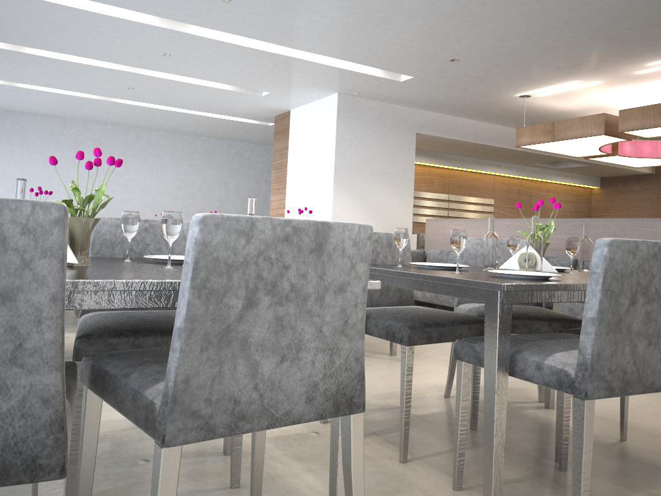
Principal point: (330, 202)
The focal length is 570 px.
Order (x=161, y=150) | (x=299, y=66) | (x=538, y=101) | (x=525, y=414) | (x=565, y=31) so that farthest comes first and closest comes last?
1. (x=161, y=150)
2. (x=538, y=101)
3. (x=299, y=66)
4. (x=565, y=31)
5. (x=525, y=414)

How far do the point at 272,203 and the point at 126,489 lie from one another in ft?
22.6

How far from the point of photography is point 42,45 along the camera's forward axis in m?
5.72

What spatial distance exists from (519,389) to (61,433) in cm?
259

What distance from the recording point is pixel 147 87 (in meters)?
7.23

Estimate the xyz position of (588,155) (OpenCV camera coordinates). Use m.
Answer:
(3.23, -0.60, 7.16)

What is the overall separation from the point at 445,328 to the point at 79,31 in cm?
469

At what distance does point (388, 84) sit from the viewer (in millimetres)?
6555

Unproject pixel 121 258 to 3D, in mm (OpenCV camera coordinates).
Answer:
(-639, 168, 1742)

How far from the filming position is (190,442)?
93 cm

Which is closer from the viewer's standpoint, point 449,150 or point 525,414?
point 525,414

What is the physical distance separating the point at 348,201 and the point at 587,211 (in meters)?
6.68

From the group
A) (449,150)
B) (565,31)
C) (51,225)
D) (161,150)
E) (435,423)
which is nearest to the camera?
(51,225)

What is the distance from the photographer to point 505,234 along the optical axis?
233 inches

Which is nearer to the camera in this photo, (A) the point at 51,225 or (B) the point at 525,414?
(A) the point at 51,225

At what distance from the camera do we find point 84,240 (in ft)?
4.34

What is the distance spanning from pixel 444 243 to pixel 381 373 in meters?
3.77

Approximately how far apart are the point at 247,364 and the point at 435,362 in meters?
2.68

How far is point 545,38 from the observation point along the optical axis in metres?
4.85

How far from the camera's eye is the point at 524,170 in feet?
33.9

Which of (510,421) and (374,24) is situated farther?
(374,24)

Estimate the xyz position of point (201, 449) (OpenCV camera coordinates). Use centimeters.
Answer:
(-43, 82, 191)

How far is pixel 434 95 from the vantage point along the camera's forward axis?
272 inches
